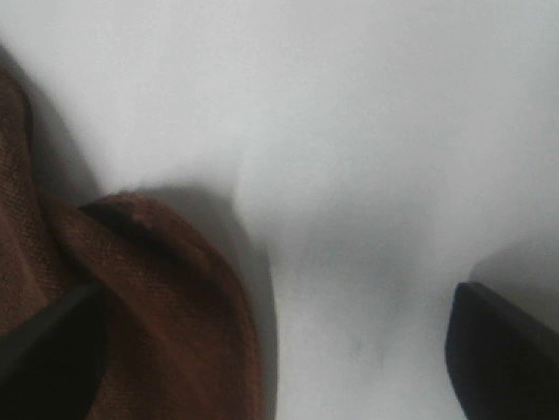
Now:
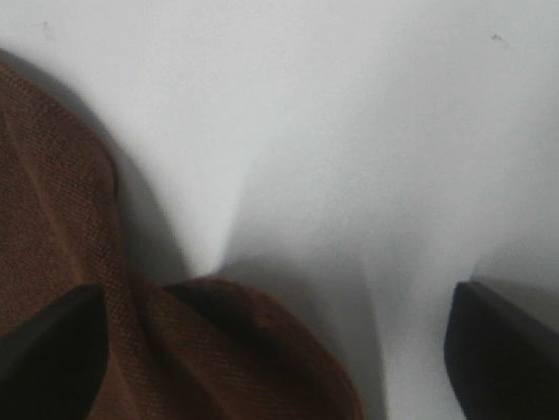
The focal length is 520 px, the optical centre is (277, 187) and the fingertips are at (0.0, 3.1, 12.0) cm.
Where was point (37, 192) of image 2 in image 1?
out of view
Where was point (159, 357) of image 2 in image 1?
[70, 267]
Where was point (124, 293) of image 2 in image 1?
[31, 208]
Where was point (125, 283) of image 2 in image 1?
[33, 200]
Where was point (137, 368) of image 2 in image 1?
[45, 274]
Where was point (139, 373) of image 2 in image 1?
[48, 279]
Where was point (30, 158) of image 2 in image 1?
out of view
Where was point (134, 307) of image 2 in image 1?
[42, 221]
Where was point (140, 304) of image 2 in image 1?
[49, 219]
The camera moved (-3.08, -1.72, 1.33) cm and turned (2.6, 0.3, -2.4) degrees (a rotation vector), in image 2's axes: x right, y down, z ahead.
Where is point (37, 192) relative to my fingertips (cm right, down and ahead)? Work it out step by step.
Same point in image 1: out of view, so can't triangulate
Depth ≈ 14.7 cm
Right of the camera = (x − centre x) × depth ÷ focal length = (37 − 277) × 14.7 ÷ 520 = -6.8 cm
Down from the camera = (y − centre y) × depth ÷ focal length = (192 − 187) × 14.7 ÷ 520 = 0.1 cm
Offset = (right, down, depth) − fingertips = (-6.8, 0.1, 14.7) − (0.0, 3.1, 12.0) = (-6.8, -3.0, 2.7) cm
Between the fingers? no
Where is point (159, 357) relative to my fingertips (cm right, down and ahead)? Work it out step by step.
Same point in image 1: (70, 267)
Lens distortion: small
With the camera's turn undone = (70, 267) rotated by (-2.6, -0.3, 2.4) degrees = (62, 283)
Parallax in x = 62 − 159 = -97 px
Pixels from centre = 62 − 277 = -215 px
Depth = (focal length × move right − pixels from centre × move ahead) ÷ parallax = (520 × (-3.08) − (-215) × 1.33) ÷ (-97) = (-1601.6 − (-285.95)) ÷ (-97) = -1315.65 ÷ (-97) = 13.6 cm
Right of the camera = (x − centre x) × depth ÷ focal length = (159 − 277) × 13.6 ÷ 520 = -3.1 cm
Down from the camera = (y − centre y) × depth ÷ focal length = (357 − 187) × 13.6 ÷ 520 = 4.4 cm
Offset = (right, down, depth) − fingertips = (-3.1, 4.4, 13.6) − (0.0, 3.1, 12.0) = (-3.1, 1.3, 1.6) cm
Between the fingers? maybe
